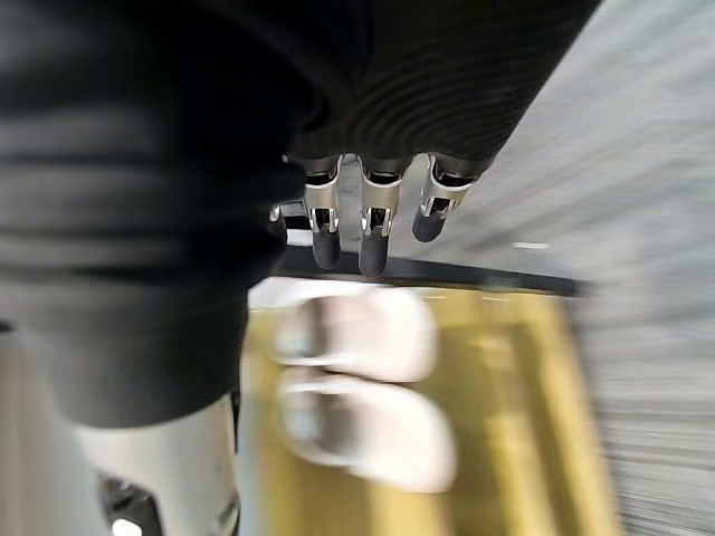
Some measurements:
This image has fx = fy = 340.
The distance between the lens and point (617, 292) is 0.542 m.
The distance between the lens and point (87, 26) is 0.028 m.
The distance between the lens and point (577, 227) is 0.592 m.
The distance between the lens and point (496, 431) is 0.416 m.
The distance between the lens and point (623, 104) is 0.535 m.
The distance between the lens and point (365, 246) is 0.175 m.
